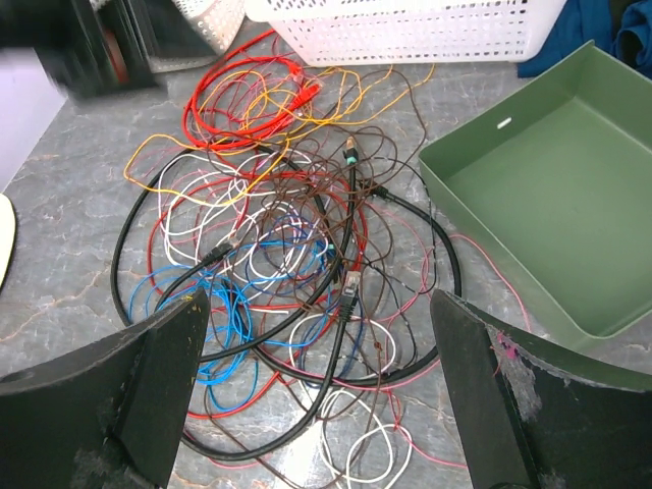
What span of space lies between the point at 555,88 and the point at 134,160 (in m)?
0.515

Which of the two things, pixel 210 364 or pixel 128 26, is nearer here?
pixel 128 26

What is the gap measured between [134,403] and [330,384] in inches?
10.04

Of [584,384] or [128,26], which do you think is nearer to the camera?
[584,384]

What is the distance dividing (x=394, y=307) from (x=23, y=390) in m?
0.317

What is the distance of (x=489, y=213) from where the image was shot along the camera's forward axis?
0.369m

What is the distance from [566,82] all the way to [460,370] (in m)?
0.360

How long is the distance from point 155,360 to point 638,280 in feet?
1.170

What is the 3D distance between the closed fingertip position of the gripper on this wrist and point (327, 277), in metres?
0.214

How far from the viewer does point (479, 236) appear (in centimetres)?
32.8

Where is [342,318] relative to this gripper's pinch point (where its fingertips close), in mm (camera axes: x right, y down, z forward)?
(18, 40, 183)

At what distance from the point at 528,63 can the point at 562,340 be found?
291 mm

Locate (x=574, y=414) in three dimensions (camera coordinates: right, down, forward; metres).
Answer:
(0.042, 0.028, 0.066)

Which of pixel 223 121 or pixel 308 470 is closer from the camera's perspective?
pixel 308 470

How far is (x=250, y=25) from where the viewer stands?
2.008 ft

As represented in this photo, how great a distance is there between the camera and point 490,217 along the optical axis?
36.6 cm

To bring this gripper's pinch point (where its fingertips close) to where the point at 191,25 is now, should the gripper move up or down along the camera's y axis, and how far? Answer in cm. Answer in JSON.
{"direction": "up", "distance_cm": 17.8}

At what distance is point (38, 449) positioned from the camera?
0.061 metres

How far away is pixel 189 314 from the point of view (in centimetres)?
13.0

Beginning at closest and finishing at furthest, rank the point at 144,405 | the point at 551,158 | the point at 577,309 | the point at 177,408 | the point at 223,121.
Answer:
the point at 144,405 < the point at 177,408 < the point at 577,309 < the point at 551,158 < the point at 223,121

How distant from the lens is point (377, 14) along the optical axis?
0.391 m

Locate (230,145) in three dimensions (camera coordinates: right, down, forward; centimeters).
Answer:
(-11.4, -12.2, 48.6)

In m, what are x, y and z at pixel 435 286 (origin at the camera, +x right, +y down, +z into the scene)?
(0.100, 0.037, 0.355)

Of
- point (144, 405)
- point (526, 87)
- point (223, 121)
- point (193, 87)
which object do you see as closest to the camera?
point (144, 405)

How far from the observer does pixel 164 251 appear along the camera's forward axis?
0.465 m

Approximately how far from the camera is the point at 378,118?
45.8 cm

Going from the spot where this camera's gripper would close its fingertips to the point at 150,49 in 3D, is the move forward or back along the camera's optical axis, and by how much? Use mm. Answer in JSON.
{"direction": "forward", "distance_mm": 97}
